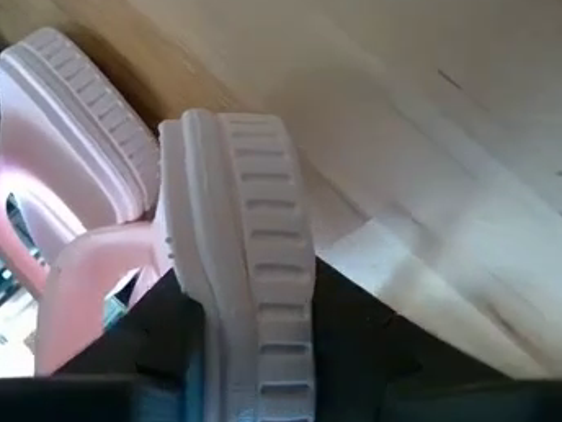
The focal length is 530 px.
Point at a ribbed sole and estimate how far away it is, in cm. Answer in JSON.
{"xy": [232, 211], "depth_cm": 9.0}
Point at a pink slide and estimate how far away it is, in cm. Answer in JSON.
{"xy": [74, 161], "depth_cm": 17.7}
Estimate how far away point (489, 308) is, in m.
0.143
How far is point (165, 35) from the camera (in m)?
0.161
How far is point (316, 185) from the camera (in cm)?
15.9
